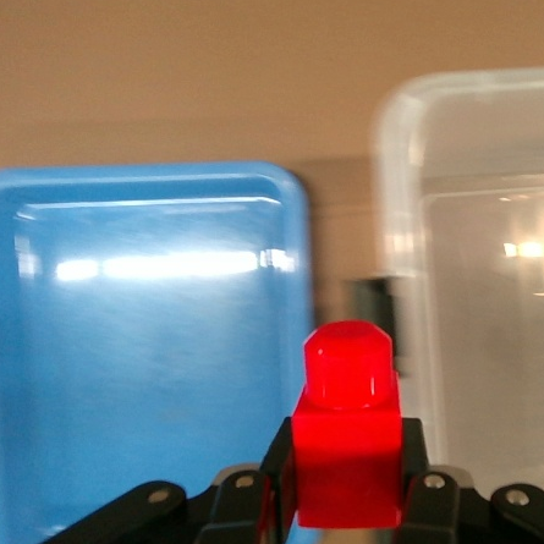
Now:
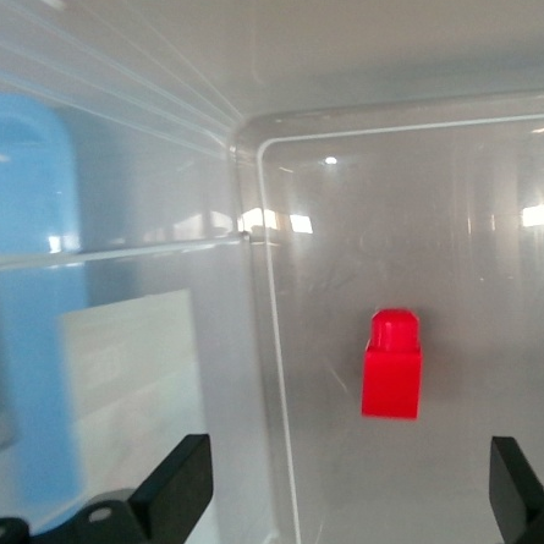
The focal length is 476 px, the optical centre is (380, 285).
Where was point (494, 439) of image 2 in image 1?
on the gripper
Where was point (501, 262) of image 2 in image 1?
out of view
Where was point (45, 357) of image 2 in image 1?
[265, 354]
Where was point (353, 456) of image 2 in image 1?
[487, 419]
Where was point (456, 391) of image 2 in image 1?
out of view
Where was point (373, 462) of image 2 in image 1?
[501, 423]
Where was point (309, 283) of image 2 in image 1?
[457, 296]
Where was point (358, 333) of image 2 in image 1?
[491, 330]
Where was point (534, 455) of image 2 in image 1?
out of view
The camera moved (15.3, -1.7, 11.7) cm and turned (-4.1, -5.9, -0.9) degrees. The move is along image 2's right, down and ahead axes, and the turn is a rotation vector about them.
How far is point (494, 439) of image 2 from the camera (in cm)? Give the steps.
Match in image 1: it moves with the camera, so can't triangulate
Depth ≈ 14.4 cm
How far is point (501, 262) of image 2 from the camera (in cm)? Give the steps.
Match in image 1: out of view, so can't triangulate
Depth ≈ 28.3 cm
